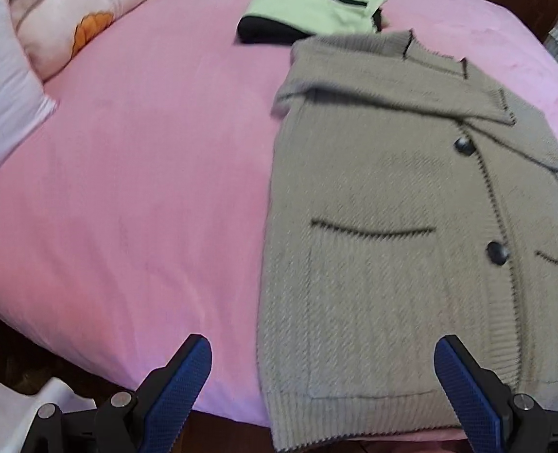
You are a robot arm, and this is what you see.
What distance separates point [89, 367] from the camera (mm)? 257 mm.
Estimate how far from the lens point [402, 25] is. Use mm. 564 mm.
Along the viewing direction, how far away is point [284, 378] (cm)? 23.6 cm.
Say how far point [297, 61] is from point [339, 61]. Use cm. 6.7 cm.
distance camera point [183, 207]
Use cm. 31.1 cm.
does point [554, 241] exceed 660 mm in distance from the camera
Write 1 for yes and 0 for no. 0
